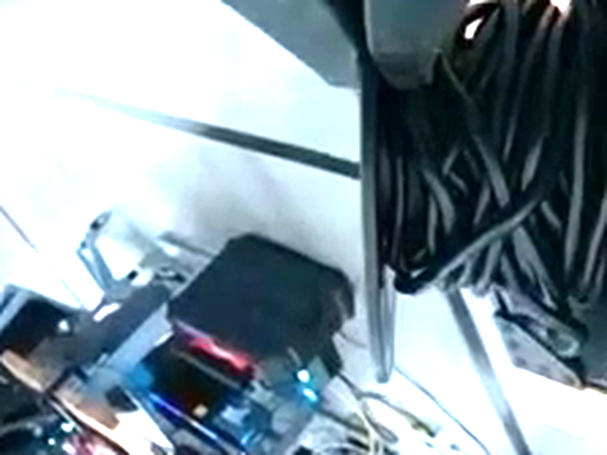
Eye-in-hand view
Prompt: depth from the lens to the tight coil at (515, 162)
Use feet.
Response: ~0.4 feet

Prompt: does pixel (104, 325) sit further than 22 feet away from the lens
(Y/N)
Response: N

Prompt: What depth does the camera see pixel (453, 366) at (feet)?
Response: ~9.3 feet

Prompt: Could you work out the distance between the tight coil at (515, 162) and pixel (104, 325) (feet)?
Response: ~11.1 feet

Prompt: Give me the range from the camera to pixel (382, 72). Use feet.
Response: ~0.3 feet

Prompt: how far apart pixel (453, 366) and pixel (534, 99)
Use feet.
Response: ~9.2 feet

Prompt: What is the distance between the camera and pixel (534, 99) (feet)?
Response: ~0.4 feet

